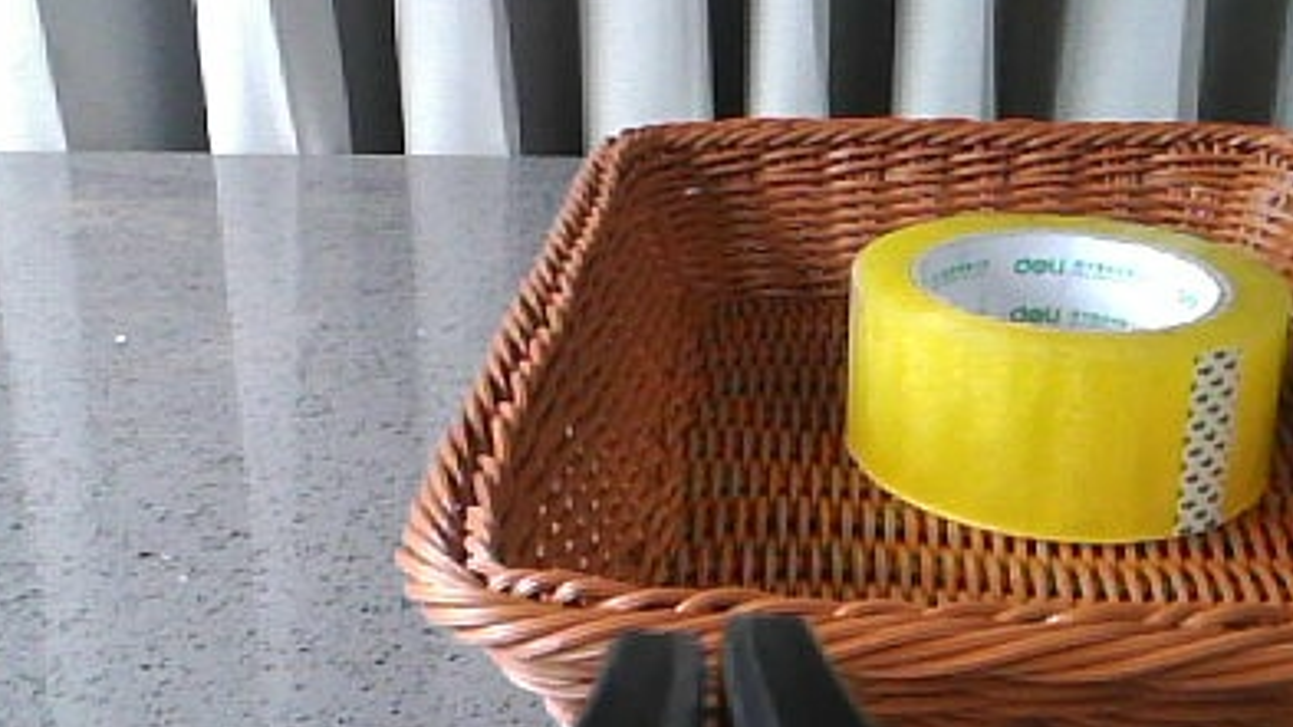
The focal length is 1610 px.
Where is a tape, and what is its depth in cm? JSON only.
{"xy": [1061, 376], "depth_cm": 37.0}
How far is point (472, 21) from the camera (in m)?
0.760
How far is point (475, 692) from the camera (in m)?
0.351
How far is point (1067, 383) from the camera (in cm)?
37.1
